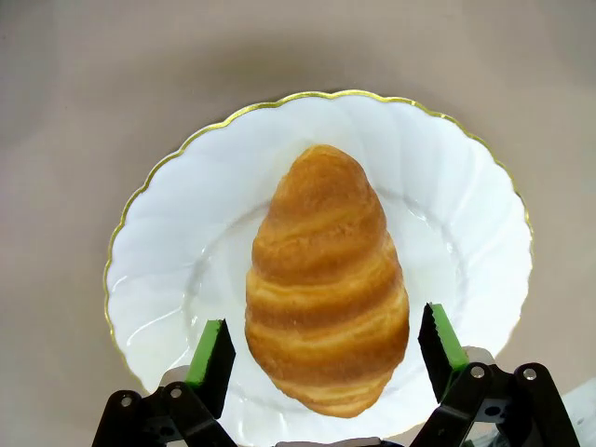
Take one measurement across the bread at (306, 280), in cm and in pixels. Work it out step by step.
True size: about 6.0 cm
Opposite edges: (247, 279), (403, 282)
Apparent size = sqrt((403 - 247)^2 + (282 - 279)^2) = 156 px
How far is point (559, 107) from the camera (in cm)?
13.3
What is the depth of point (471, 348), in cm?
10.5
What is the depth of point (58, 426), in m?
0.205
